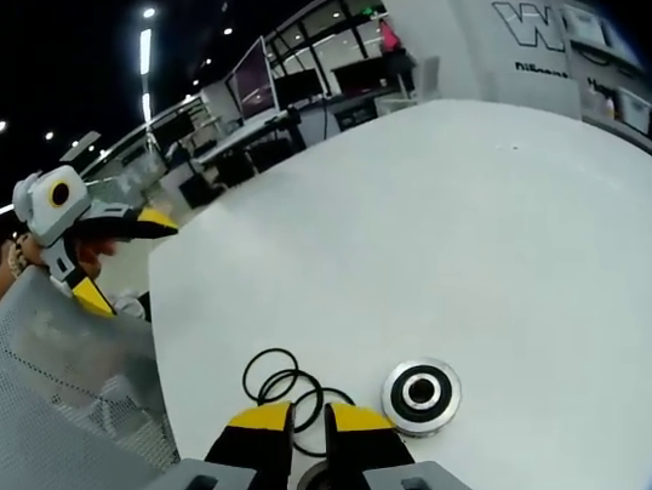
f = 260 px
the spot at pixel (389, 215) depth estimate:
27 centimetres.
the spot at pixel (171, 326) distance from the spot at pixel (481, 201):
37 centimetres.
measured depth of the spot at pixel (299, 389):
15 centimetres.
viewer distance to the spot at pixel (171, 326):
24 centimetres.
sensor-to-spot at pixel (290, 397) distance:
14 centimetres.
